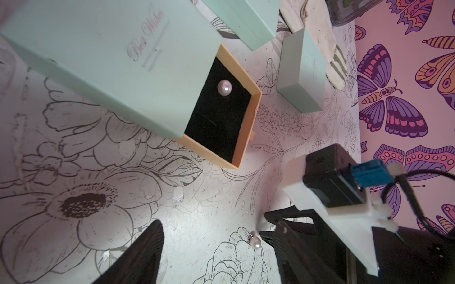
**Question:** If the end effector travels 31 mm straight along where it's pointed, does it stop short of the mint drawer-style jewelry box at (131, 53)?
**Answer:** Yes.

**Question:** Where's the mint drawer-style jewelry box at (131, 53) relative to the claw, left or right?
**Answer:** Left.

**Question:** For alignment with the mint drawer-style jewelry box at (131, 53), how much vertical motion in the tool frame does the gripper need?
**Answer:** 88 mm up.

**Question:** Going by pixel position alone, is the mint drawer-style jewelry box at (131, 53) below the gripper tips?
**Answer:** No.

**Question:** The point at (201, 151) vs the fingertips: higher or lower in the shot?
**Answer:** Higher.

